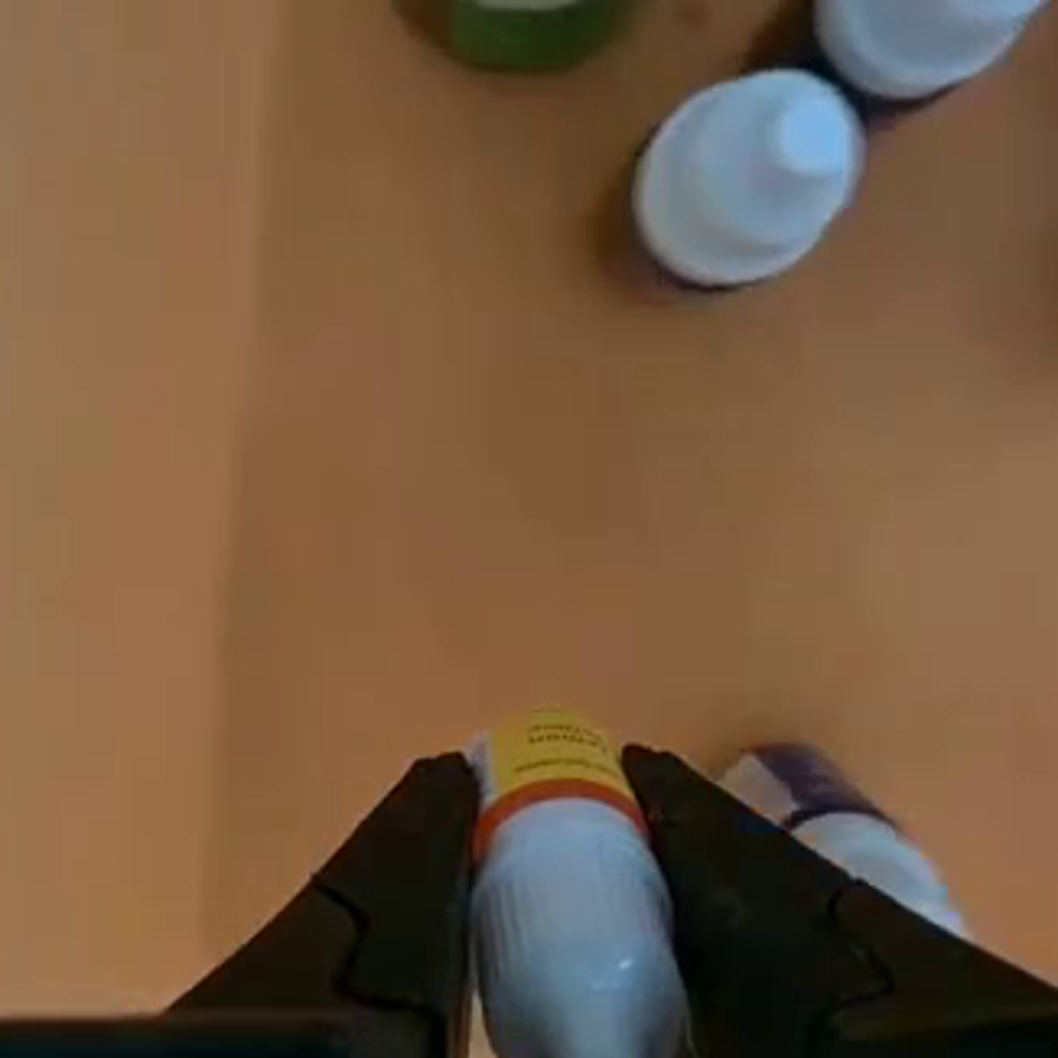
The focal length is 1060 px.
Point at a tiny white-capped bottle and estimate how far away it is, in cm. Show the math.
Position in the image: (747, 167)
Opposite edges: (678, 109), (812, 242)
Span in pixels = √((812 - 678)² + (242 - 109)²) = 189 px
Physical span ≈ 1.8 cm
Depth = focal length × physical span / span in pixels = 1060 × 1.8 / 189 = 10.1 cm
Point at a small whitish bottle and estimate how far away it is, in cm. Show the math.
Position in the image: (786, 779)
Opposite edges: (746, 753), (945, 889)
Span in pixels = √((945 - 746)² + (889 - 753)²) = 241 px
Physical span ≈ 2.9 cm
Depth = focal length × physical span / span in pixels = 1060 × 2.9 / 241 = 12.8 cm
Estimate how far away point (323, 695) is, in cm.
14.3
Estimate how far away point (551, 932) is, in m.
0.07
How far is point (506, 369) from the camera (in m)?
0.13
